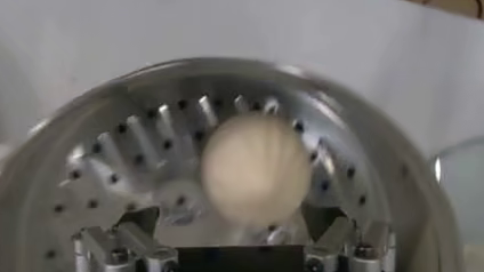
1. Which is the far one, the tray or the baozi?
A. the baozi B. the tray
B. the tray
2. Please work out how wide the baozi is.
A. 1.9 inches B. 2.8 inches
B. 2.8 inches
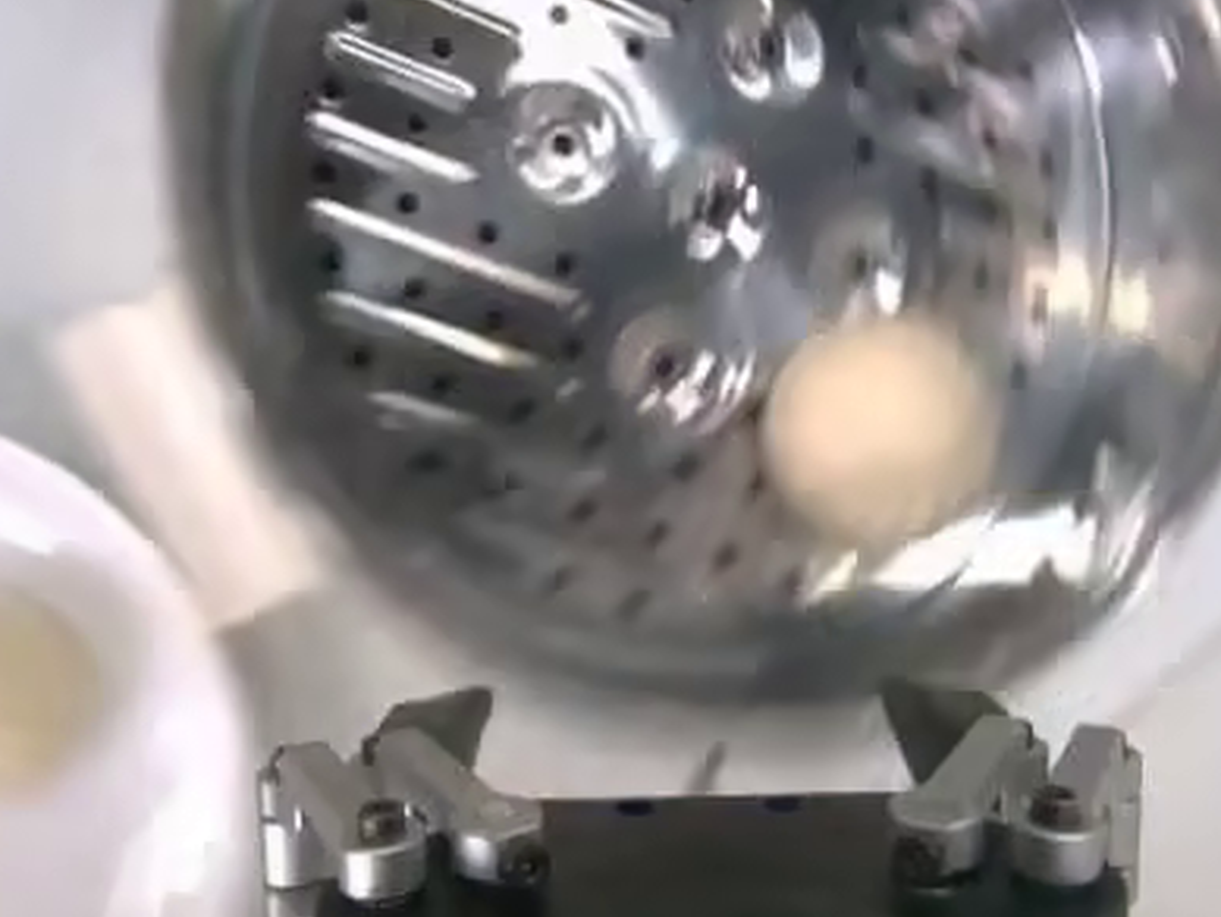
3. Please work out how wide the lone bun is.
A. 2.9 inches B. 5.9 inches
A. 2.9 inches
